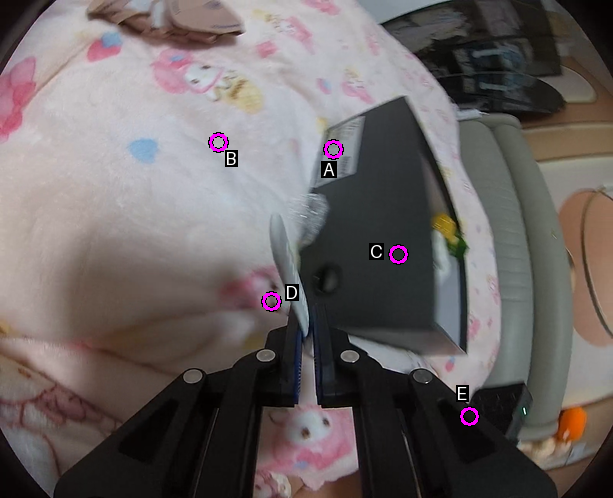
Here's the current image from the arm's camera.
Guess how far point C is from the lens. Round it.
14 centimeters

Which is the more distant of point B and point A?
Point A

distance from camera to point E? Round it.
4 centimeters

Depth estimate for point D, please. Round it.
14 centimeters

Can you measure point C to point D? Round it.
8 centimeters

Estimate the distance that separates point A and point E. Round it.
25 centimeters

